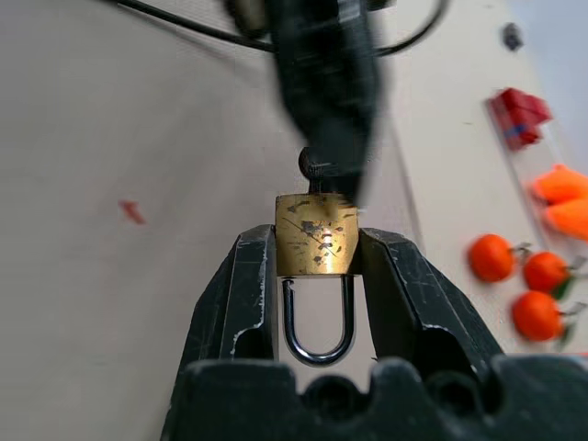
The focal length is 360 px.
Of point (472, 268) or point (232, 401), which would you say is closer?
point (232, 401)

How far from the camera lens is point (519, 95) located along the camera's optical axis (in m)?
0.449

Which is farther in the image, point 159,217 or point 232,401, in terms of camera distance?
point 159,217

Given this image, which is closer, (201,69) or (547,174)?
(201,69)

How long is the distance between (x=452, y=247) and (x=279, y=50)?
0.868 ft

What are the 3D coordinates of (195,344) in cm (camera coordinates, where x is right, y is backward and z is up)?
(-1.6, -6.2, -2.2)

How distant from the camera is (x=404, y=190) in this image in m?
0.310

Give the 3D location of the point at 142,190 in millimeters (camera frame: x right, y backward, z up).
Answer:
(-78, -193, 15)

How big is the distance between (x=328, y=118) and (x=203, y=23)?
20.9 centimetres

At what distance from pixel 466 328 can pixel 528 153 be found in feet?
1.650

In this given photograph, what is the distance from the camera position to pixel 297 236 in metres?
0.097

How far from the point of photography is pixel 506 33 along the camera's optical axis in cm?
60.9

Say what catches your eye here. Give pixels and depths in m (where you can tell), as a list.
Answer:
- brass padlock (316, 234): 0.097 m
- small dark round stub (307, 163)

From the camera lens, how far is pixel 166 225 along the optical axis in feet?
0.630

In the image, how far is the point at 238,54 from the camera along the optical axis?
0.878ft

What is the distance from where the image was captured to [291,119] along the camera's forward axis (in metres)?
0.106

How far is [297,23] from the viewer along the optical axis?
0.331 ft

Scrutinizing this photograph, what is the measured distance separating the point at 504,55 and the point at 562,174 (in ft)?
0.846
